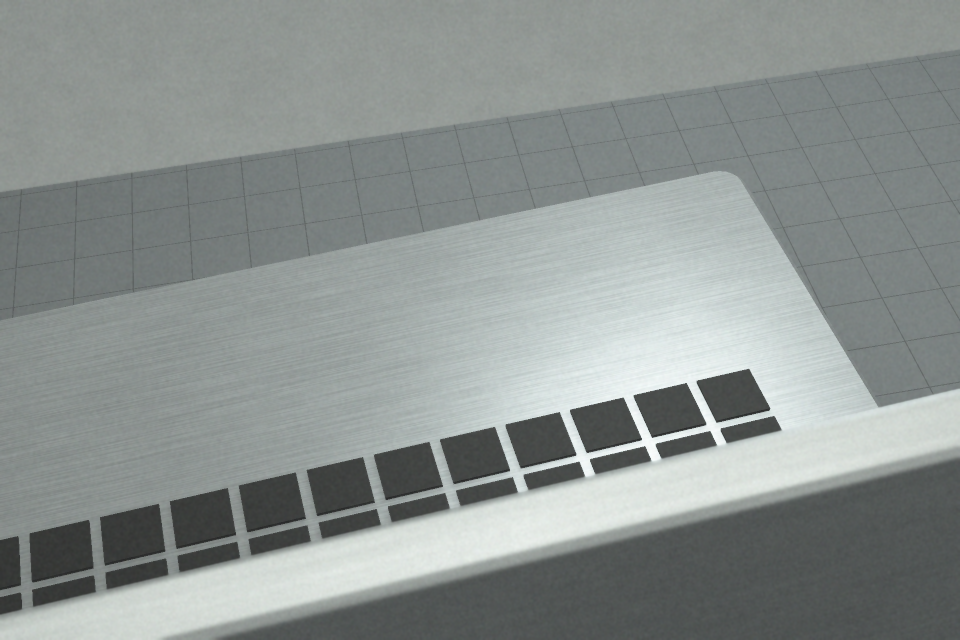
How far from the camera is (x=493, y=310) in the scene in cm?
45.8

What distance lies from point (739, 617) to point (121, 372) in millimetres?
290

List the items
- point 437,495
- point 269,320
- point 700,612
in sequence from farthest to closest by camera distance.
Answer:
point 269,320 → point 437,495 → point 700,612

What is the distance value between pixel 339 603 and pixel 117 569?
25.6cm

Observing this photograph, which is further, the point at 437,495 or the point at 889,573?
the point at 437,495

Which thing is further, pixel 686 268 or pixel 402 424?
pixel 686 268

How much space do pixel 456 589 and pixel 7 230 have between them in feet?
1.291

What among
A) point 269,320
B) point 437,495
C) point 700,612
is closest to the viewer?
point 700,612

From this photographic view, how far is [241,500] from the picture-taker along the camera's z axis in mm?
410

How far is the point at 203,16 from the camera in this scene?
1888 mm

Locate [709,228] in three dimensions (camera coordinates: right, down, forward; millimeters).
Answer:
(73, -29, 480)

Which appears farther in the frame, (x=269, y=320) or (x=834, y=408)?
(x=269, y=320)

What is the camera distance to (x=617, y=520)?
161 mm

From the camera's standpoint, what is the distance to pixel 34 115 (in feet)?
5.766

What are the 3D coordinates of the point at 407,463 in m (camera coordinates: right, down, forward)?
(-0.020, 0.040, 0.416)

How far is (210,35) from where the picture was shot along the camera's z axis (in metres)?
1.857

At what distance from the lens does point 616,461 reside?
0.412 meters

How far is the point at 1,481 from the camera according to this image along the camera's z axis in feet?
1.379

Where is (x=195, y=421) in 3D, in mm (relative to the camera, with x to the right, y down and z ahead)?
(-82, 29, 432)

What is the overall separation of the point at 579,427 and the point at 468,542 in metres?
0.264

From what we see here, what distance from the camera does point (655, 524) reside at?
16.2 centimetres

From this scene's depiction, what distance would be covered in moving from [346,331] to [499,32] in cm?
141.9

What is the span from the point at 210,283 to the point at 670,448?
0.514 ft
